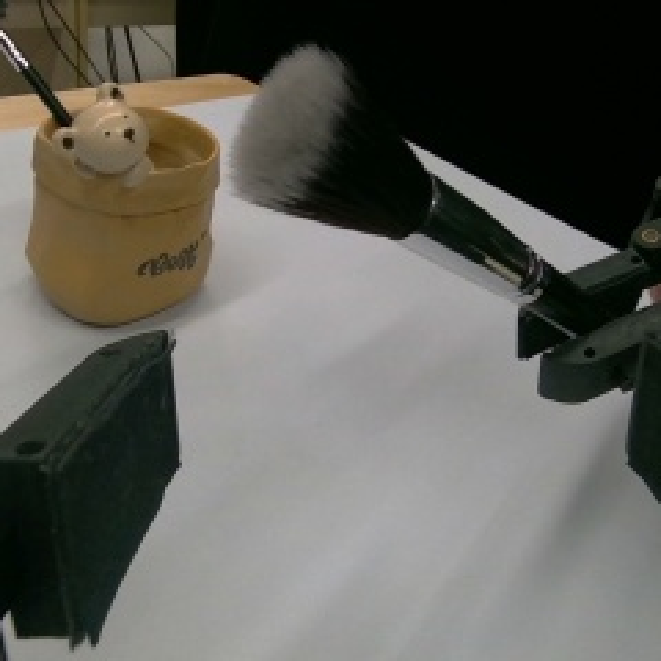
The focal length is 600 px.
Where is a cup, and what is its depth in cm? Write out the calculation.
Location: (119, 218)
Edge pixels: (35, 199), (211, 213)
Span in pixels = sqrt((211 - 35)^2 + (213 - 199)^2) = 177 px
Actual span: about 7.4 cm
Distance = focal length * actual span / span in pixels = 600 * 7.4 / 177 = 25.1 cm
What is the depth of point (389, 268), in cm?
37.8
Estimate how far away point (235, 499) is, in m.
0.22
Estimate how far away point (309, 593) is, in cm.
20.2
